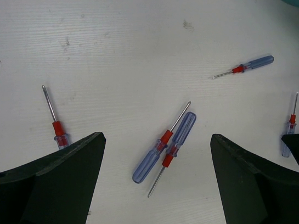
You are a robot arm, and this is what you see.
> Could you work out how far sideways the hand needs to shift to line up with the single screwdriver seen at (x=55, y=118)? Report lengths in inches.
6.4 inches left
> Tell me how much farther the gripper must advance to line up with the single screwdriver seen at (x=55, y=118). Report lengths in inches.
around 4.6 inches
